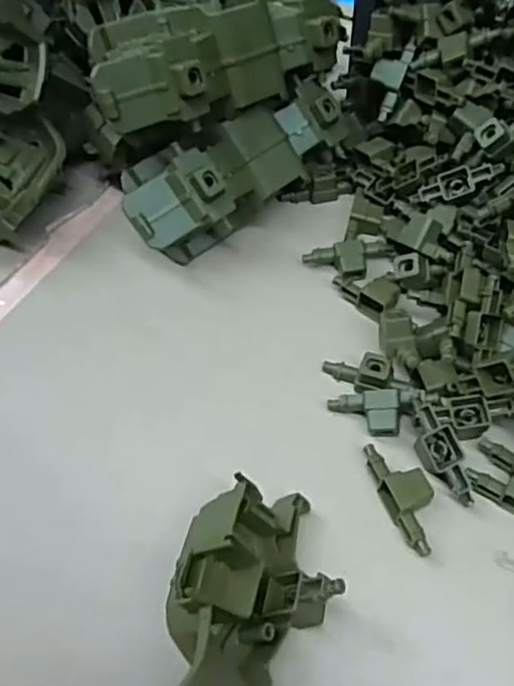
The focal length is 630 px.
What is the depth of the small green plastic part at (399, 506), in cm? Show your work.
Edges: (369, 443), (426, 556)
Actual size: about 7.3 cm
Size in pixels = sqrt((426 - 369)^2 + (556 - 443)^2) = 127 px
Depth = focal length * actual size / size in pixels = 630 * 7.3 / 127 = 36.2 cm
